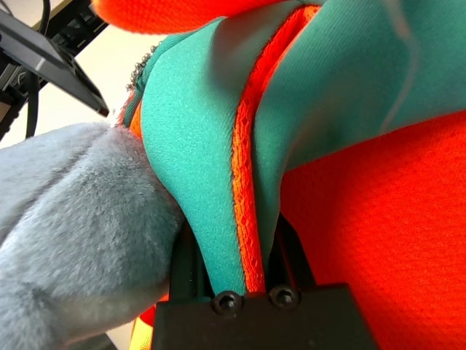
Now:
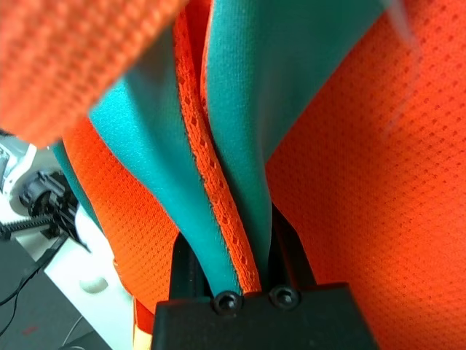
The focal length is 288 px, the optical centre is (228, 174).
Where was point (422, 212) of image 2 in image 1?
[447, 306]
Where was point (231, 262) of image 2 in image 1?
moved
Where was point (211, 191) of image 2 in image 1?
moved
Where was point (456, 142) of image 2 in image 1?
out of view
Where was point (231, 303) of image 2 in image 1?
on the gripper
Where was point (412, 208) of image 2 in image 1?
[437, 301]
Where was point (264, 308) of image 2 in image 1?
on the gripper
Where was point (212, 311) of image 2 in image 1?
on the gripper
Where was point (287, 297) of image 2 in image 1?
on the gripper
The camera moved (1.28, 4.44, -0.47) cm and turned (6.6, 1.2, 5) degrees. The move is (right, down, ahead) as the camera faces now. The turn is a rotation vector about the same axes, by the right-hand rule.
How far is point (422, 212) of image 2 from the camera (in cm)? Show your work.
Same point in image 1: (447, 306)
Lens distortion: small
With the camera's turn undone = (447, 306) rotated by (-6.6, -1.2, -5) degrees = (462, 325)
Parallax in y = 325 - 212 = 113 px
Pixels from centre = 325 - 174 = 151 px
Depth = (focal length × move down - pixels from centre × move ahead) / parallax = (288 × 4.44 - 151 × (-0.47)) / 113 = (1278.72 - (-70.97)) / 113 = 1349.69 / 113 = 11.9 cm
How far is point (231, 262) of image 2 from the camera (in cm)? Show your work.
Same point in image 1: it moved, so can't triangulate
Estimated depth ≈ 7.8 cm
